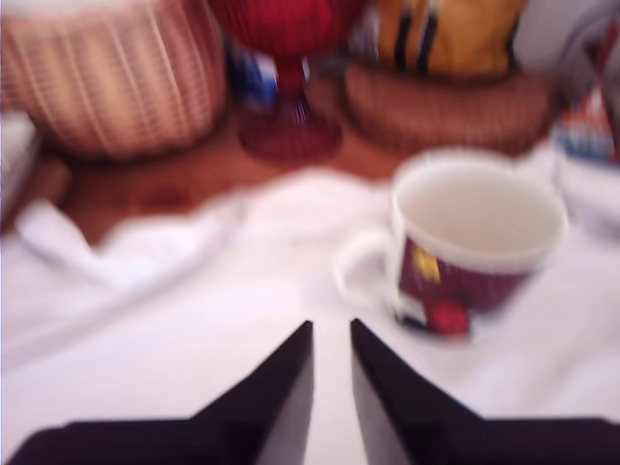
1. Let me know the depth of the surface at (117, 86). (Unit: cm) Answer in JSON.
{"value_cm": 29.9}
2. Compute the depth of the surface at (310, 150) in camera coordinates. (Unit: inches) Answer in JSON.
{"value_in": 14.5}
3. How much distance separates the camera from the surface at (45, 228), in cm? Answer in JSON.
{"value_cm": 26.0}
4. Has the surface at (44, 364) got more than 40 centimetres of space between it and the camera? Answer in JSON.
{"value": false}
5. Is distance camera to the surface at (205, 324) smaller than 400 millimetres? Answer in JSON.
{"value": true}
